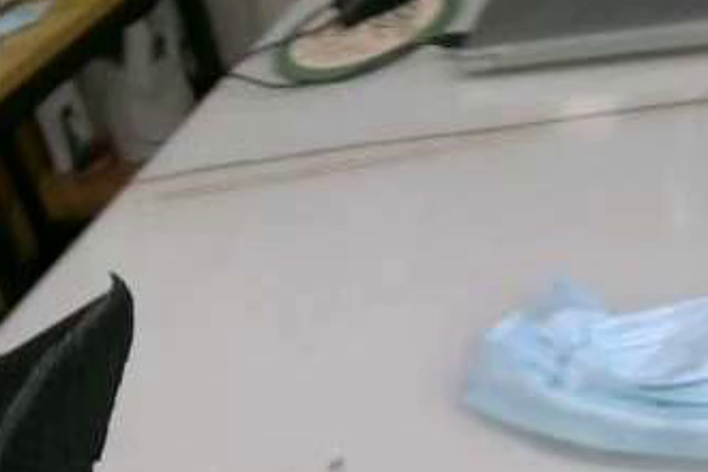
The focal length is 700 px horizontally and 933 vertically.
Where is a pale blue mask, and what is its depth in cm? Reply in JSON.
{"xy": [638, 376], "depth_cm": 33.8}
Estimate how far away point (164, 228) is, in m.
0.594
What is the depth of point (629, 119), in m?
0.496
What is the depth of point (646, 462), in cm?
31.0
